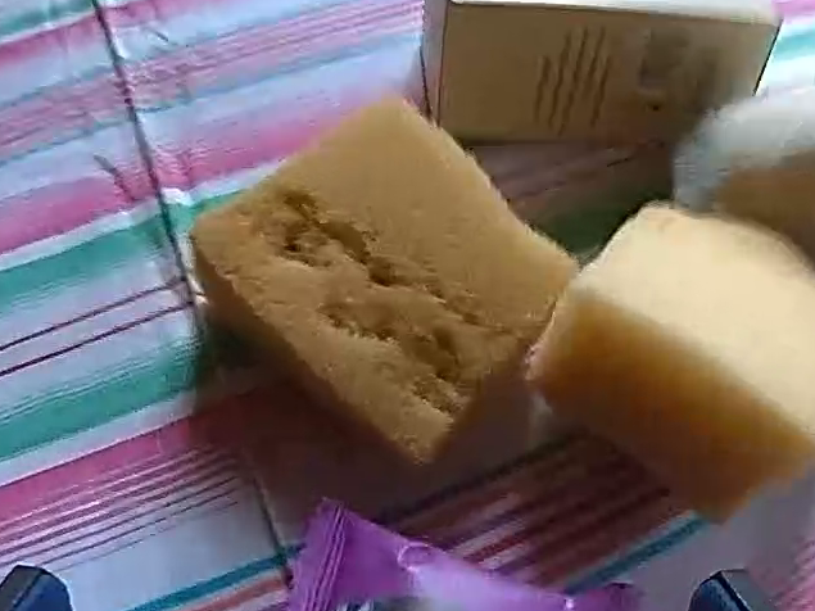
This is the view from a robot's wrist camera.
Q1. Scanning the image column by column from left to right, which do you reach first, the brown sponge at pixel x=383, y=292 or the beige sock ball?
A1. The brown sponge

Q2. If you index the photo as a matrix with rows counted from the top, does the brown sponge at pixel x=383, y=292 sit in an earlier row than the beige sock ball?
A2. No

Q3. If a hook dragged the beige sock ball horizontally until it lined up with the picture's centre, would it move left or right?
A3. Left

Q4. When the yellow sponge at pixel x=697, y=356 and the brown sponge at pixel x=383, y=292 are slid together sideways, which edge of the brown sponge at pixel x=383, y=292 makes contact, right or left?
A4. Right

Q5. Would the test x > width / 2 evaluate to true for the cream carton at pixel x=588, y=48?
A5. Yes

